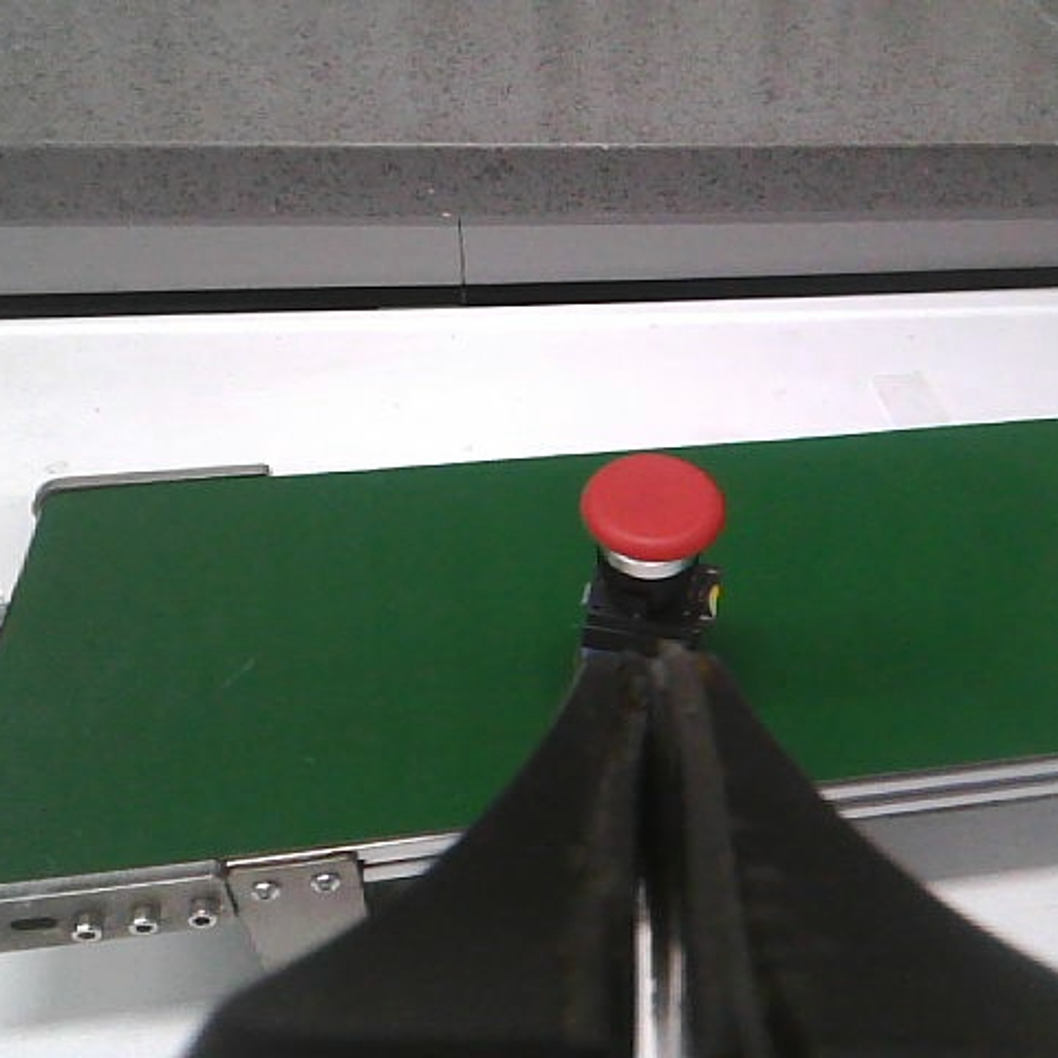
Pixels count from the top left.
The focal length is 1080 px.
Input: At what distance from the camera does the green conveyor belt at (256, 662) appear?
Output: roughly 33.4 cm
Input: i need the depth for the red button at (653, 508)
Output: roughly 29.3 cm
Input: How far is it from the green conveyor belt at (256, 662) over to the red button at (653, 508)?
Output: roughly 13.7 cm
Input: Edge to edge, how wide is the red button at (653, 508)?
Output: roughly 3.9 cm
